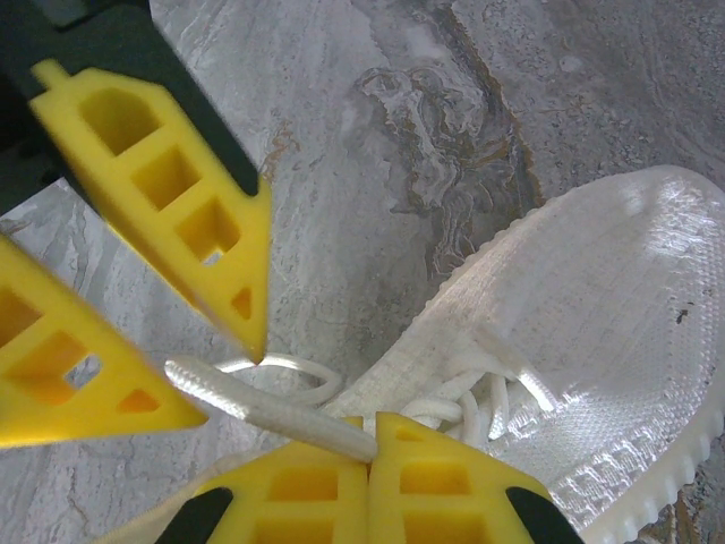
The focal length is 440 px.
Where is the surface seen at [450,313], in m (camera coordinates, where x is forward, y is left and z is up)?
(0.142, -0.028, -0.013)

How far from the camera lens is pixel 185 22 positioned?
334 mm

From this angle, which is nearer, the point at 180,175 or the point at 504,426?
the point at 180,175

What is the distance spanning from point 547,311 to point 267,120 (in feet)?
0.636

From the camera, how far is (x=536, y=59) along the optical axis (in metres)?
0.225

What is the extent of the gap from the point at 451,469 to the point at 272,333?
0.140 m

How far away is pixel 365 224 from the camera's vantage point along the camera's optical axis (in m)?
0.211

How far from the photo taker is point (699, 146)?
0.182 m

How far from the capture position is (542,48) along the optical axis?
228 millimetres

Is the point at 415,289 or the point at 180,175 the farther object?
the point at 415,289

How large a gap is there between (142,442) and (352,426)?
16.2cm

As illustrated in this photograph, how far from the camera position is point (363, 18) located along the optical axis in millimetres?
277

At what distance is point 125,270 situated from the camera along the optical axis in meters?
0.240

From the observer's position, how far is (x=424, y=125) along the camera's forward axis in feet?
0.745

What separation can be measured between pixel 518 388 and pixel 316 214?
13.4 centimetres

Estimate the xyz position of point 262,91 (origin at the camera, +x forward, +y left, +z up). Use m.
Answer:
(0.273, 0.063, 0.113)

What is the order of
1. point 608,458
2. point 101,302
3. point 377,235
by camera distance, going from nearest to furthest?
point 608,458, point 377,235, point 101,302

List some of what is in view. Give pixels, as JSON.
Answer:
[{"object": "white lace", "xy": [262, 401]}]
